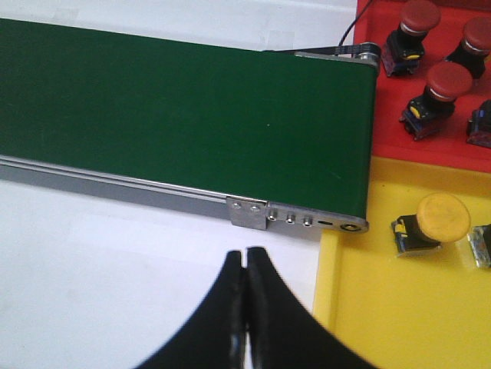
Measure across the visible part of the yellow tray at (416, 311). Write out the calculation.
Real size: about 14.4 cm
Edge pixels: (319, 263), (474, 263)
Size in the image = 474 - 319 = 155 px
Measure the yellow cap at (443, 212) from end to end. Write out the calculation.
Real size: about 3.7 cm
Edge pixels: (443, 193), (443, 241)
Size in the image = 241 - 193 = 48 px
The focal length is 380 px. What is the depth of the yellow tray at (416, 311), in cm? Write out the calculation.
Depth = focal length * real size / size in the image = 380 * 14.4 / 155 = 35.3 cm
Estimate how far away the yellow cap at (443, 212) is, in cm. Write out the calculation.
Depth = focal length * real size / size in the image = 380 * 3.7 / 48 = 29.3 cm
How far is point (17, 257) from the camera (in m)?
0.365
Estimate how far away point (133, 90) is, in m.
0.349
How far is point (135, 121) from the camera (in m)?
0.336
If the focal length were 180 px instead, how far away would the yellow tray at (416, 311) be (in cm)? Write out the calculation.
Depth = focal length * real size / size in the image = 180 * 14.4 / 155 = 16.7 cm
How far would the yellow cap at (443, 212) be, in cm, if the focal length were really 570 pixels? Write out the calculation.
Depth = focal length * real size / size in the image = 570 * 3.7 / 48 = 43.9 cm
